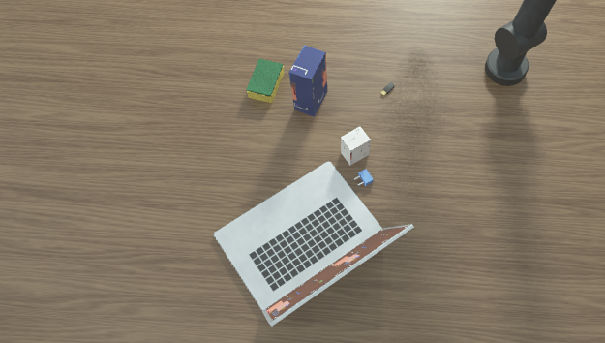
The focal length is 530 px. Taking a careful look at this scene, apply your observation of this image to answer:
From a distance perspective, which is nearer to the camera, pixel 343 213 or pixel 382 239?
pixel 382 239

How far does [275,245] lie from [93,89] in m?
0.719

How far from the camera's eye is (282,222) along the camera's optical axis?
133.9cm

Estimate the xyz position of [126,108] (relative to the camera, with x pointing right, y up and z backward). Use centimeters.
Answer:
(-49.2, 17.7, -153.5)

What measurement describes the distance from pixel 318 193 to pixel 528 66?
2.300 ft

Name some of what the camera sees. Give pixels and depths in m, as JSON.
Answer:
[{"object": "box", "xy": [309, 80], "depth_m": 1.334}, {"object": "laptop", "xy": [303, 241], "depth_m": 1.312}, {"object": "sponge", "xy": [265, 80], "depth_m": 1.498}]

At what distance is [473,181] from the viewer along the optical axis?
1.365 m

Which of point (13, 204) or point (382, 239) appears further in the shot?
point (13, 204)

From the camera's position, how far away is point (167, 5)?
1694 mm

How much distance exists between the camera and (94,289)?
1.310 m

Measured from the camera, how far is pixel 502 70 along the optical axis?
1469 millimetres

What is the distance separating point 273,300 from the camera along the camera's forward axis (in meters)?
1.254

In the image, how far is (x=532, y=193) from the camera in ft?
4.394

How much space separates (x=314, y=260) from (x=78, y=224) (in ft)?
1.992

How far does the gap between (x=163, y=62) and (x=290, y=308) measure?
0.895m

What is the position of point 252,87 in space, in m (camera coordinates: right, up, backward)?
(-0.138, 0.231, -1.491)

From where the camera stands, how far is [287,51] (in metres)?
1.588
